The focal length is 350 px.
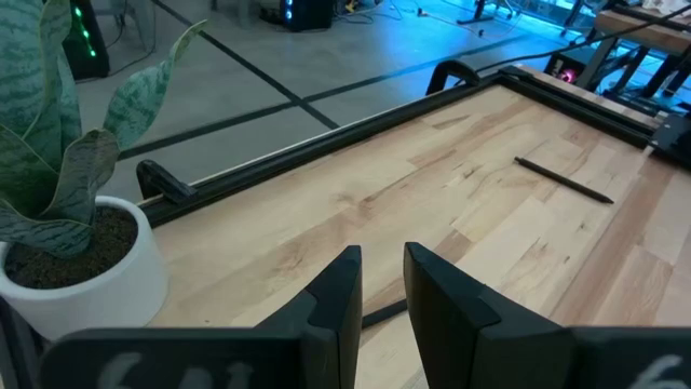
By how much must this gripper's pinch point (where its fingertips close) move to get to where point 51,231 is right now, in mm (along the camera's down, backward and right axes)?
(2, -102, -192)

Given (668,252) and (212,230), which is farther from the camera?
(668,252)

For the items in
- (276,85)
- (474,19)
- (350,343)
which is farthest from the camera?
(474,19)

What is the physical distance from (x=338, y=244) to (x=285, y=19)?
346.1 centimetres

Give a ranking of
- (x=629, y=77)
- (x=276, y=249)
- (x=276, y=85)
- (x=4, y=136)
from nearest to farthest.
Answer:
(x=4, y=136), (x=276, y=249), (x=276, y=85), (x=629, y=77)

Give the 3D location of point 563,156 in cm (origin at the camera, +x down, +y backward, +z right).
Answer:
(-7.0, -58.0, 35.8)

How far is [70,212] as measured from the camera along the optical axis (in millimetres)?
211

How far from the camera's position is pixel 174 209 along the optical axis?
36.8 centimetres

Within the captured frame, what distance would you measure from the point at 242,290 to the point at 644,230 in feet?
1.685

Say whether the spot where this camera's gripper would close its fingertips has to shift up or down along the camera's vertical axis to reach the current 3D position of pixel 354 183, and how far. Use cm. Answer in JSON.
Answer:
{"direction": "up", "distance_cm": 3.8}

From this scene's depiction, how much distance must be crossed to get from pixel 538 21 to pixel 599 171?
5.059 metres

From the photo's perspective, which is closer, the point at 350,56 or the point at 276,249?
the point at 276,249

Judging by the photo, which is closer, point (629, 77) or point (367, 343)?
point (367, 343)

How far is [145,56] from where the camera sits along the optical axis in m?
2.530

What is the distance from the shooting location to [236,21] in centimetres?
333.8

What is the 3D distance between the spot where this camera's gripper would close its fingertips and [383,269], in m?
0.257

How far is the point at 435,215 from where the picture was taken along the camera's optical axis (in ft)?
1.407

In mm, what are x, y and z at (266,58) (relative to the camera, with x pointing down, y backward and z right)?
(-1109, -2784, -662)

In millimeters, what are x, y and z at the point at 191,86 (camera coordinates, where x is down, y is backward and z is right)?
(-728, -2285, -1034)

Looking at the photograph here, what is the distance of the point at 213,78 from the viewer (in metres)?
2.417

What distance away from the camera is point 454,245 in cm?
39.6

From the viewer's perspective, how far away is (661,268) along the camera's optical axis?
0.414 m

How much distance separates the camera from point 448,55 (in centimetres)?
338.2

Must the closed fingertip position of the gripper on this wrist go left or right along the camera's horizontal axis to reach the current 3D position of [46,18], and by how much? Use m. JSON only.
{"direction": "left", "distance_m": 0.154}

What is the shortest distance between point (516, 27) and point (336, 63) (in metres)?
3.020

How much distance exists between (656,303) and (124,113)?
52.6 cm

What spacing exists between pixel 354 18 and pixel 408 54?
1.035 m
